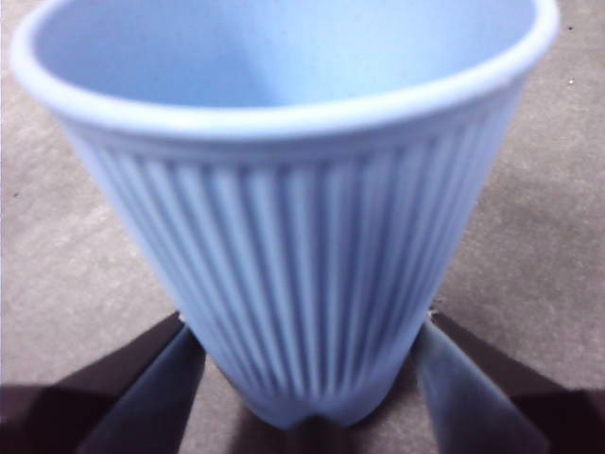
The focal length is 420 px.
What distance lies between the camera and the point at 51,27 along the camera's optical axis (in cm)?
6.9

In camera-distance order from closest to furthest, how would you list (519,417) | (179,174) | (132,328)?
(179,174), (519,417), (132,328)

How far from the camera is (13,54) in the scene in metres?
0.061

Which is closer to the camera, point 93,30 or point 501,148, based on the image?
point 93,30

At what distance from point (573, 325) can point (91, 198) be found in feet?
0.748

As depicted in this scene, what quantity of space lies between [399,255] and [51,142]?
28.9 centimetres

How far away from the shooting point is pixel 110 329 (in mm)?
168

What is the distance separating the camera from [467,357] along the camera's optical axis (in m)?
0.094

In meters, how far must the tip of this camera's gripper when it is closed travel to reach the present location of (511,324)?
0.066

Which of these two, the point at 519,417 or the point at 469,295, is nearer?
the point at 519,417

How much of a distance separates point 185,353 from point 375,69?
84mm

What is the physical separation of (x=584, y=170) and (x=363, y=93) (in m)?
0.125

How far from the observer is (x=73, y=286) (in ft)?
0.618

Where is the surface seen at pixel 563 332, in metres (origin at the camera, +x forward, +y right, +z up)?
(0.134, 0.080, -0.034)

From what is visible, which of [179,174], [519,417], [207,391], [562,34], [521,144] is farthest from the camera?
[562,34]

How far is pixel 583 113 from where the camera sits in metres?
0.204

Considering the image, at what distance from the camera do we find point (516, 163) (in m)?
0.190

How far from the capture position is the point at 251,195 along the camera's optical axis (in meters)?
0.056

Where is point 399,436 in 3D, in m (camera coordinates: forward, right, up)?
(0.123, 0.026, -0.060)

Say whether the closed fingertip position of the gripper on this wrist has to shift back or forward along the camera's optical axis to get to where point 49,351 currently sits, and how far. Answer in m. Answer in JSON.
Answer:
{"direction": "forward", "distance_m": 0.033}

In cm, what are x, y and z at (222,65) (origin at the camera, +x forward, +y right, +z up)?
(10.4, -2.1, 3.9)

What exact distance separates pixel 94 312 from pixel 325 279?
143 millimetres

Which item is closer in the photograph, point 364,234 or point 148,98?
point 364,234

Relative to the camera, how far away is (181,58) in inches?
3.79

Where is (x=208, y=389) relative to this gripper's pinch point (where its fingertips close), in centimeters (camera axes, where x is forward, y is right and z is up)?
(1.0, -3.4, -2.9)

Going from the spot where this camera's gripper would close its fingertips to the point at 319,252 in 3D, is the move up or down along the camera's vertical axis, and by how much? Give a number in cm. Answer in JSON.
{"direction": "up", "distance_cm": 2.2}

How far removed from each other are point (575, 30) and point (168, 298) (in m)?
0.277
